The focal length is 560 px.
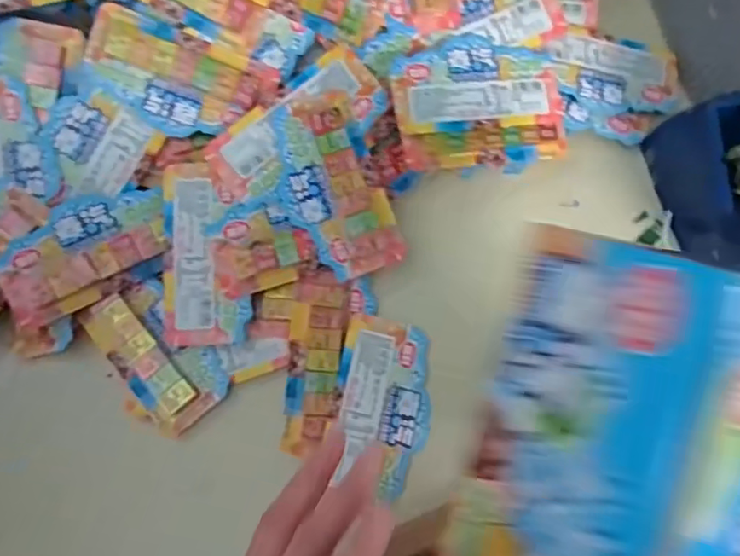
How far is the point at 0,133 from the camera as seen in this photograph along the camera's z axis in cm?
43.5

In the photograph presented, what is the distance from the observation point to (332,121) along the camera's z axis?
0.44m

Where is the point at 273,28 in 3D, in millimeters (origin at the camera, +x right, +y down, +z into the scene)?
(-77, -200, 450)

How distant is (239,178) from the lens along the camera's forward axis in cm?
44.6

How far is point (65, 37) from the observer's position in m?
0.44

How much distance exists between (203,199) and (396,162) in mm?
160

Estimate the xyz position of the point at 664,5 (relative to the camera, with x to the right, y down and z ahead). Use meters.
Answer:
(0.270, -0.250, 0.515)

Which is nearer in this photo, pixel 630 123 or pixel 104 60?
pixel 104 60

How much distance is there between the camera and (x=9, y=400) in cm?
45.6

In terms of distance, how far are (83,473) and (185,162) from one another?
0.27 metres

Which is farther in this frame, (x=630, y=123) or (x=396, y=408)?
(x=630, y=123)

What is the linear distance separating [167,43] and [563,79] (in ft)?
1.08

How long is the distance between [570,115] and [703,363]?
1.186 ft

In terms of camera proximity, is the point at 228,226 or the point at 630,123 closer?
the point at 228,226

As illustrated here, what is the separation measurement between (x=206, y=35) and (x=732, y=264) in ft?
1.46

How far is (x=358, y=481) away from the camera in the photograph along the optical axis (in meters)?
0.25

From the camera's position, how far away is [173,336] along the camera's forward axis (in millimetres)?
447

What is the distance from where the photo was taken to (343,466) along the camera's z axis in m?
0.43

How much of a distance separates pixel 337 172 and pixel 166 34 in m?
0.17

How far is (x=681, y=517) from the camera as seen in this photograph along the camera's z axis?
18.7 cm

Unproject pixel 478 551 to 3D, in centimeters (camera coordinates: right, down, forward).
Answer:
(4.8, 12.0, 24.6)
